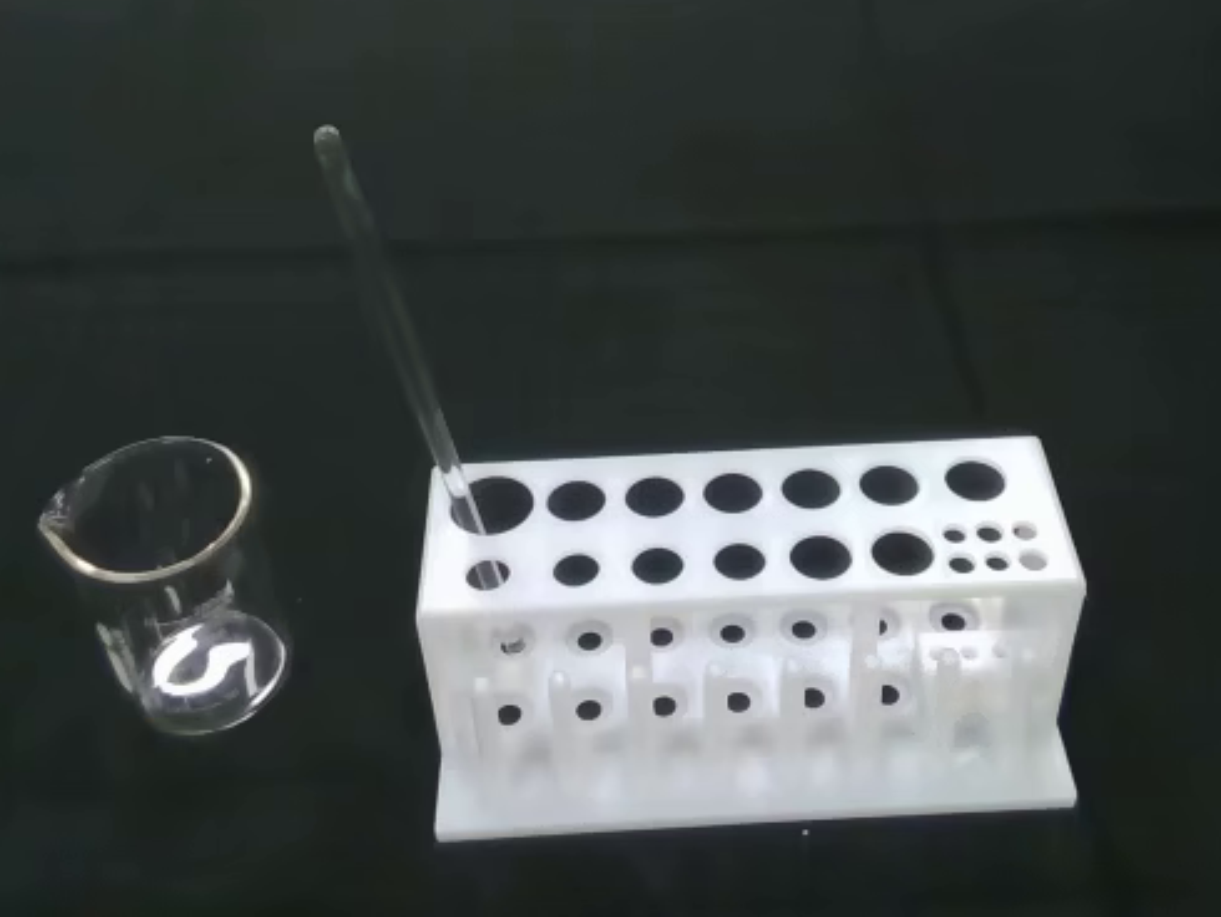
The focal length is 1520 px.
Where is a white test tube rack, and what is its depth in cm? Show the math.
Location: (741, 651)
Edges: (421, 654), (1078, 617)
Size in the image = √((1078 − 421)² + (654 − 617)²) = 658 px
Physical size ≈ 22.8 cm
Depth = focal length × physical size ÷ size in the image = 1520 × 22.8 ÷ 658 = 52.7 cm
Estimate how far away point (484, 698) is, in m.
0.55
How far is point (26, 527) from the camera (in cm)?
66.1
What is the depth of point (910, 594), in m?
0.52
